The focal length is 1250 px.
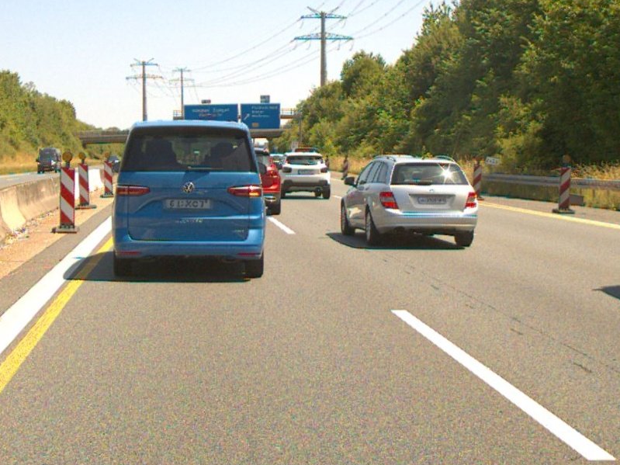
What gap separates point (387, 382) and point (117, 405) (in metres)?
1.89

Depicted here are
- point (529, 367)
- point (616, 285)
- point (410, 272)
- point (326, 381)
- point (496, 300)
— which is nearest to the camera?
point (326, 381)

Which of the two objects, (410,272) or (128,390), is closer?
(128,390)

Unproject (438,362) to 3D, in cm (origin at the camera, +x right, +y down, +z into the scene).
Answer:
(93, 91, 940)

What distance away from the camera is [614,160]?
44791 mm

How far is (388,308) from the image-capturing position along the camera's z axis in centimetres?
1249

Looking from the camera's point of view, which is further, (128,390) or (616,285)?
(616,285)

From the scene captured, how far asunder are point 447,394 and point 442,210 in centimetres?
1227

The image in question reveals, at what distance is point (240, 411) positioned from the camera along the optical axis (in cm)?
742

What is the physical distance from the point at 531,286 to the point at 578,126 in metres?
36.0

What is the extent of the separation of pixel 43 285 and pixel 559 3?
4182 cm

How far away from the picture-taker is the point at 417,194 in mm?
20294

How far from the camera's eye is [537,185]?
155 feet

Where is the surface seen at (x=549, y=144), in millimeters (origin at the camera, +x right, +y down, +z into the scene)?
(10878, -3872, 57932)

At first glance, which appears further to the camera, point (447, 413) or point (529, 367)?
point (529, 367)

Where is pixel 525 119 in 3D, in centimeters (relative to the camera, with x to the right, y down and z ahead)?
(991, -501, 5861)

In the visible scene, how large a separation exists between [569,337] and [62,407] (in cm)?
498

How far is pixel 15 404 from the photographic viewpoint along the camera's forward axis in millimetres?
7562

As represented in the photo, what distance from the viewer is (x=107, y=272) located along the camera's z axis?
629 inches

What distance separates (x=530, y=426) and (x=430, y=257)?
37.5ft

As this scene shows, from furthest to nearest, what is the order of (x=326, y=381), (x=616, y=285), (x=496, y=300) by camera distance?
1. (x=616, y=285)
2. (x=496, y=300)
3. (x=326, y=381)

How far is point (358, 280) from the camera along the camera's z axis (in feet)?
50.3

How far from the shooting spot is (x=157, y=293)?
44.4 feet
